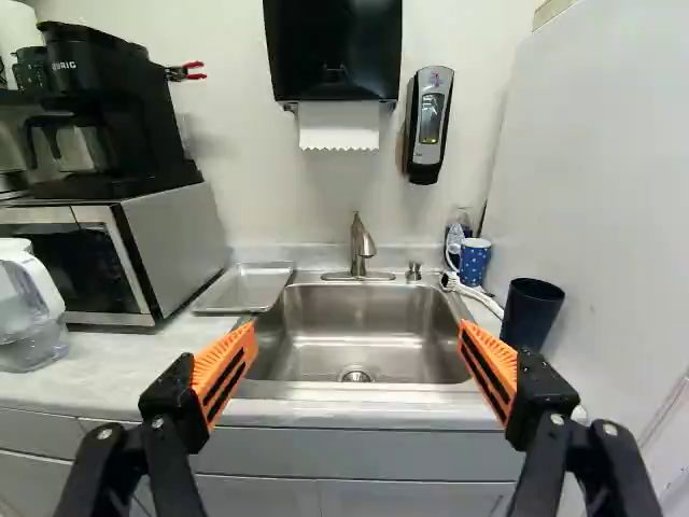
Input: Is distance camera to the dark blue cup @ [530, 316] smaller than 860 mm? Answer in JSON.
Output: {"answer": true}
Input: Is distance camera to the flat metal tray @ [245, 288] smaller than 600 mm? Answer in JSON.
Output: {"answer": false}
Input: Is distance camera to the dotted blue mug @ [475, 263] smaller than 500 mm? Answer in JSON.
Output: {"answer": false}
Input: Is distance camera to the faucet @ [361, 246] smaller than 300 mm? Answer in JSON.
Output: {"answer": false}
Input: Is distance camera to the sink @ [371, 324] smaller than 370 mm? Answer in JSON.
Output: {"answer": false}
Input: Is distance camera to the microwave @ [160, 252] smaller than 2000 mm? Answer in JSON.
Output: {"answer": true}
